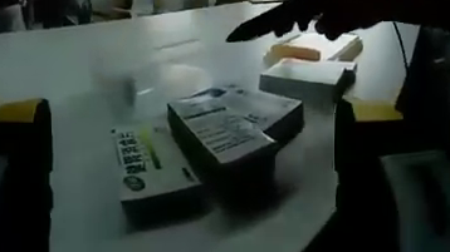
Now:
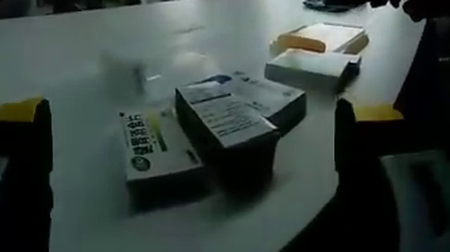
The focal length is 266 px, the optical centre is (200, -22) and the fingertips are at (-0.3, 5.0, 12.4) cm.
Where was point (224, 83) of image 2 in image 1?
[218, 97]
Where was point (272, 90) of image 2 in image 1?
[267, 102]
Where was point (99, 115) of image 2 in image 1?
[91, 132]
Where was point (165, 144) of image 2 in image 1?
[159, 162]
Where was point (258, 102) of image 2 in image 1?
[254, 114]
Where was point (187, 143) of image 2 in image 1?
[183, 160]
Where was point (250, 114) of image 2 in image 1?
[247, 128]
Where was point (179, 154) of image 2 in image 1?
[175, 172]
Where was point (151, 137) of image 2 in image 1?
[144, 154]
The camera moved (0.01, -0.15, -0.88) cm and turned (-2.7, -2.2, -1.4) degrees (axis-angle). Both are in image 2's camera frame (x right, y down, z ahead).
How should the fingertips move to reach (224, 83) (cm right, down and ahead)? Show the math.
Same point in image 1: (218, 97)
Lens distortion: small
Without the rotation = (218, 97) rotated by (2.7, 2.2, 1.4) degrees = (225, 83)
Shift in x = 225 - 224 = 1 px, too small to triangulate
Depth by eye ≈ 33.4 cm
Right of the camera ≈ 3.2 cm
Down from the camera ≈ 14.1 cm
Offset = (right, down, depth) - fingertips = (3.2, 14.1, 33.4) - (-0.3, 5.0, 12.4) = (3.5, 9.1, 21.0) cm
If I closed now, would that point be between the fingertips? no
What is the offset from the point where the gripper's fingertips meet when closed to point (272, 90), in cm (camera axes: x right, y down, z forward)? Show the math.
Same point in image 1: (267, 102)
Lens distortion: too large to triangulate
Depth by eye ≈ 30.1 cm
Right of the camera ≈ 8.9 cm
Down from the camera ≈ 14.1 cm
Offset = (right, down, depth) - fingertips = (8.9, 14.1, 30.1) - (-0.3, 5.0, 12.4) = (9.2, 9.1, 17.7) cm
If I closed now, would that point be between the fingertips? no
